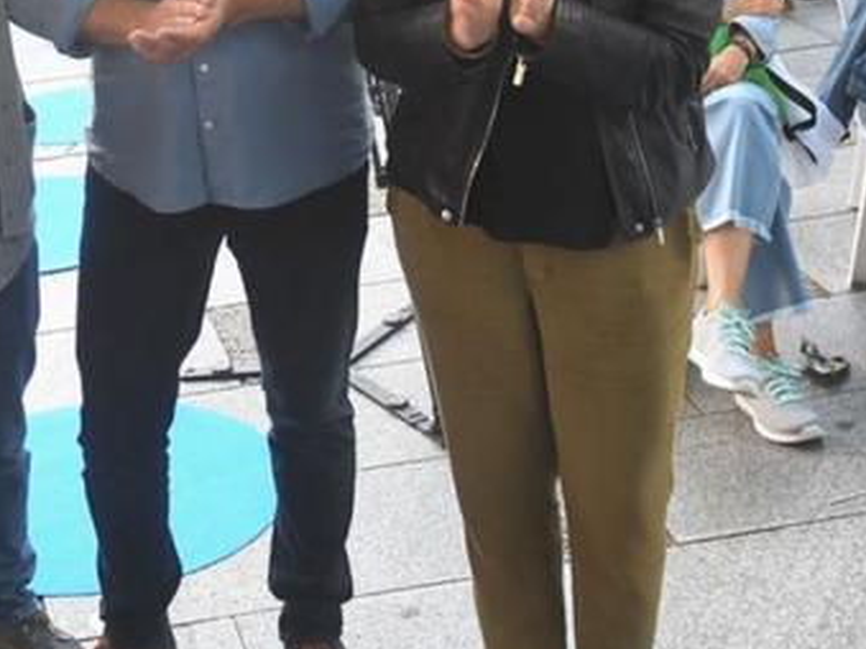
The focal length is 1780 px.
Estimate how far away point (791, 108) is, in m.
3.918
